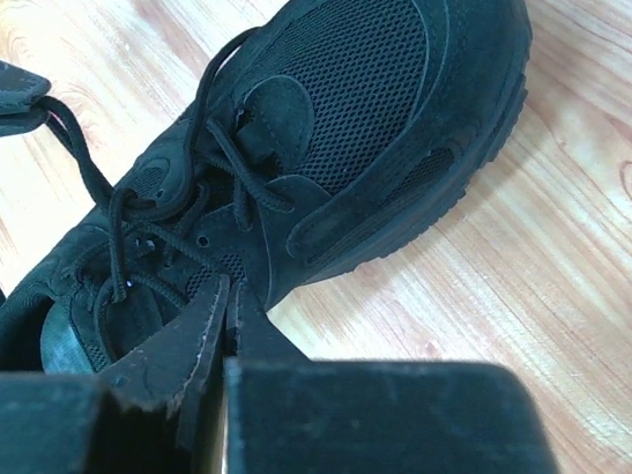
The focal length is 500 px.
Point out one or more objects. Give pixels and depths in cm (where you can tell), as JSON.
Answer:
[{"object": "shoe", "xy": [321, 127], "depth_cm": 15.4}, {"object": "thin black lace", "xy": [76, 146]}]

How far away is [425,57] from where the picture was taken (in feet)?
0.478

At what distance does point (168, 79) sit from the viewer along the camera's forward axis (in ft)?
0.885

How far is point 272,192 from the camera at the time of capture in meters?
0.156

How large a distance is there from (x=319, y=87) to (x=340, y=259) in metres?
0.064

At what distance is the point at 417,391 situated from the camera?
0.112 ft

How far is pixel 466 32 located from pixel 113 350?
0.497 ft

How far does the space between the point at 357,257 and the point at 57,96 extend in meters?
0.250

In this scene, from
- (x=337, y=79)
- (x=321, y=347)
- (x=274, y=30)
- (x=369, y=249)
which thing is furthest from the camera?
(x=321, y=347)

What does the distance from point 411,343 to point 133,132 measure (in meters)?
0.197

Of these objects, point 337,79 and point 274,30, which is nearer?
point 337,79

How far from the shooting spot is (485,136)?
173 millimetres

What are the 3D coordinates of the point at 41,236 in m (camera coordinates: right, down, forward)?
(-0.204, 0.000, 0.344)

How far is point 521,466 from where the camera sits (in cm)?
3.2

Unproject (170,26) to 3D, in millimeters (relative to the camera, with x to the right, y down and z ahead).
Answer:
(-81, -117, 265)

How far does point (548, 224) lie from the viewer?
19.3 centimetres

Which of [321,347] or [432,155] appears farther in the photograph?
[321,347]

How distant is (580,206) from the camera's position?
0.615 feet
